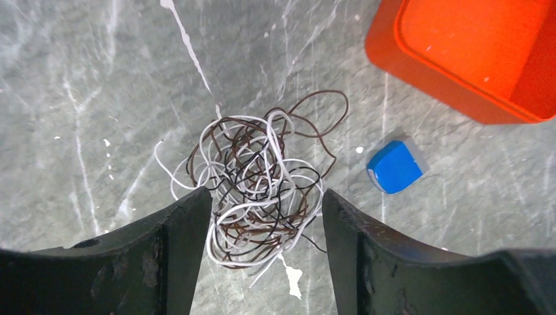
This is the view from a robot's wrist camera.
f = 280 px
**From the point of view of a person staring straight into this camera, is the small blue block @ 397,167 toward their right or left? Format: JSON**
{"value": "left"}

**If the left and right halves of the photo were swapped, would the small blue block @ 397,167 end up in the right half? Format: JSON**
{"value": "no"}

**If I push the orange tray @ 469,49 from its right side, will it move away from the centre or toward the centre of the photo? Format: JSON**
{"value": "toward the centre"}

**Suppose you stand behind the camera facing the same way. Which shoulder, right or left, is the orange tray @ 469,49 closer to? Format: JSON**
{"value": "right"}

